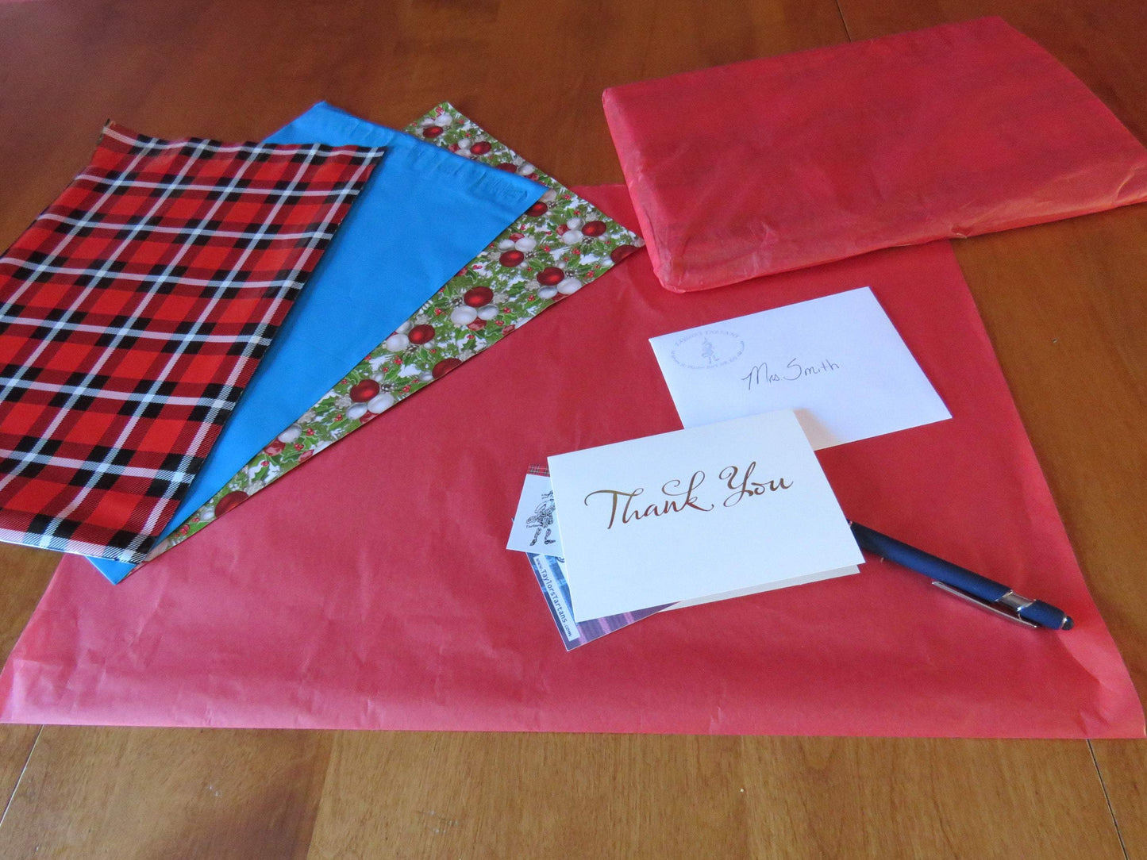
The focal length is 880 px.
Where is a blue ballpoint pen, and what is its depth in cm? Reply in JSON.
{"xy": [964, 581], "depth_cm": 37.3}
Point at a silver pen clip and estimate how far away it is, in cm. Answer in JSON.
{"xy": [984, 604], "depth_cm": 37.3}
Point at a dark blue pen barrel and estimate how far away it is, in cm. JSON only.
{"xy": [929, 564], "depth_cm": 37.8}
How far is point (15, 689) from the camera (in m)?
0.404
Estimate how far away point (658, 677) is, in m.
0.372
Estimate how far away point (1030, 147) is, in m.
0.487
